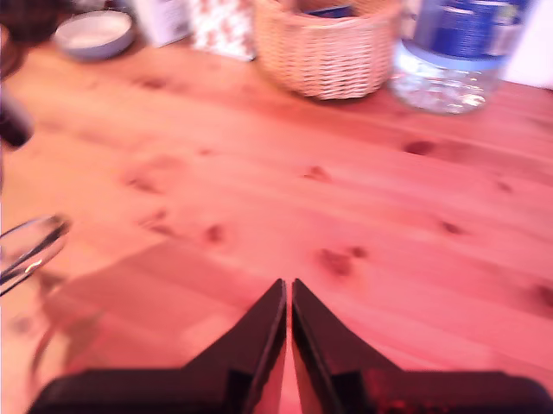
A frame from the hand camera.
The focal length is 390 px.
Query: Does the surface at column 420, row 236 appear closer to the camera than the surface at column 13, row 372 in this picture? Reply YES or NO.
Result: NO.
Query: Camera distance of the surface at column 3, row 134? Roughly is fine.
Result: Estimated at 276 mm.
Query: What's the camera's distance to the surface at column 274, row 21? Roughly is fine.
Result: Depth: 522 mm.
